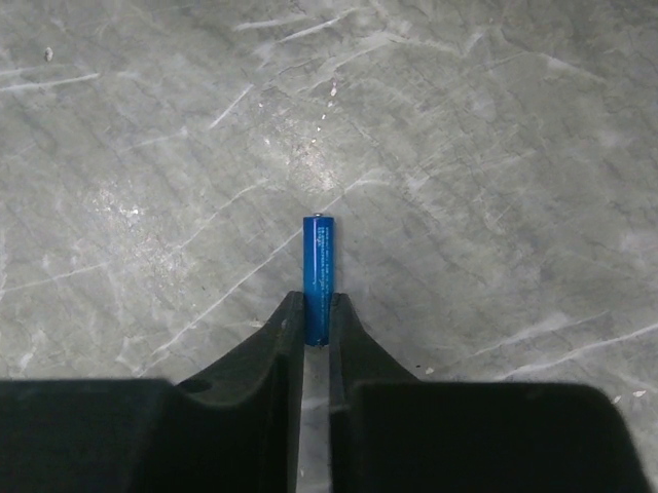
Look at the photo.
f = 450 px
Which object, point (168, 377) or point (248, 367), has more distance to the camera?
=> Point (168, 377).
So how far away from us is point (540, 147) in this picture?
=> 15.1 centimeters.
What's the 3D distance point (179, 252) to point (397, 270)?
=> 7.5 centimeters.
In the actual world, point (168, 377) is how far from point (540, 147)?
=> 15.1 centimeters.
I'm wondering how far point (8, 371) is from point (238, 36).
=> 14.1 centimeters.
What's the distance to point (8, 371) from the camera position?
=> 15.6 centimeters.
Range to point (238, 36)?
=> 14.9 centimeters.
